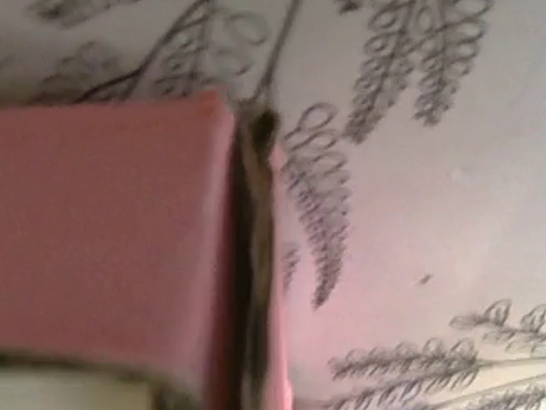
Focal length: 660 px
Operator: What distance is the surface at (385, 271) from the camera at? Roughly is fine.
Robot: 3 in.
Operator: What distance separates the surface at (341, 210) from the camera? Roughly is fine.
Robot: 3 in.
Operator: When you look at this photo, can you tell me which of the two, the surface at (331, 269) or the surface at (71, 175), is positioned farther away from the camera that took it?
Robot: The surface at (331, 269).
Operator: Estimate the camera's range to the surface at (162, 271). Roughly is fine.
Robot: 2 in.
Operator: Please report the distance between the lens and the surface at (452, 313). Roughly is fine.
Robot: 3 in.
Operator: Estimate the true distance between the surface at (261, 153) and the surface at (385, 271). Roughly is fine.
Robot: 1 in.
